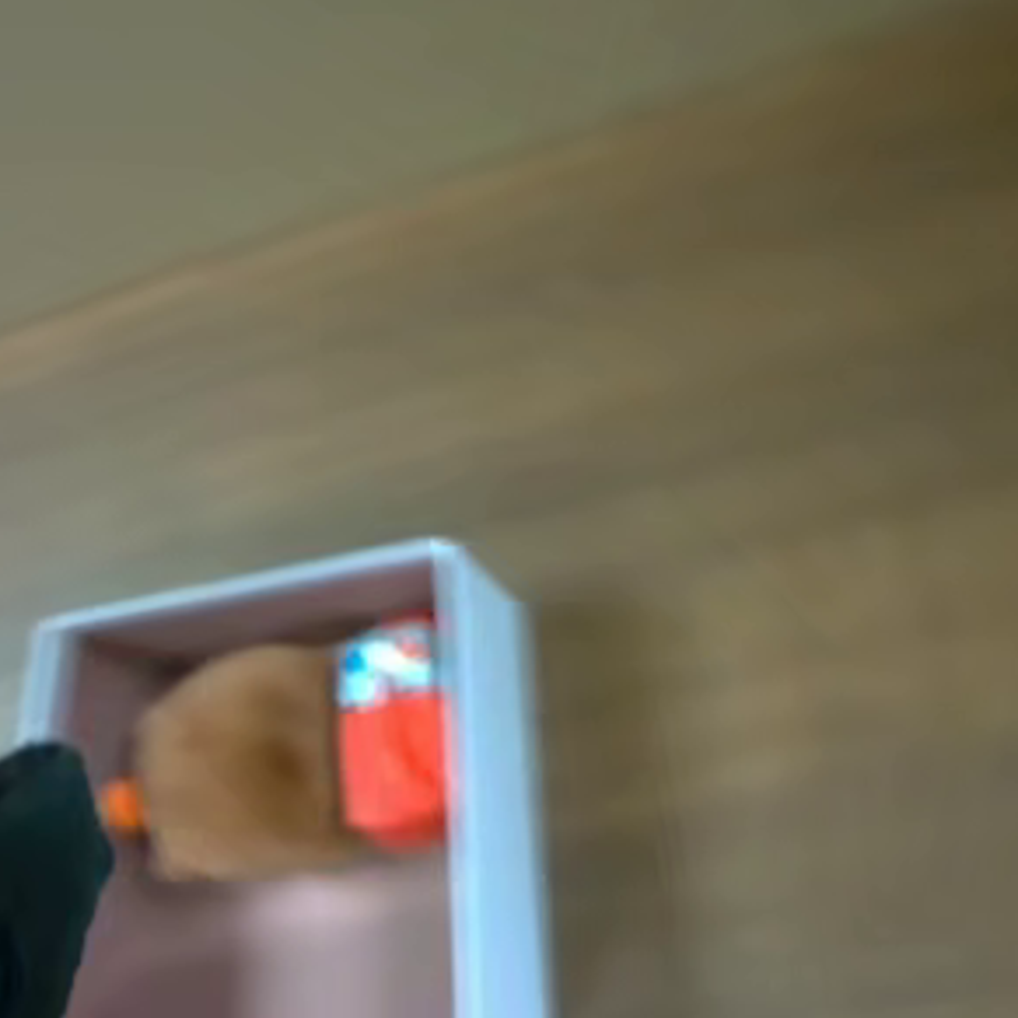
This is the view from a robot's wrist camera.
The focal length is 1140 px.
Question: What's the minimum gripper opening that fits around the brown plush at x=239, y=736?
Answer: The brown plush at x=239, y=736: about 7.9 cm.

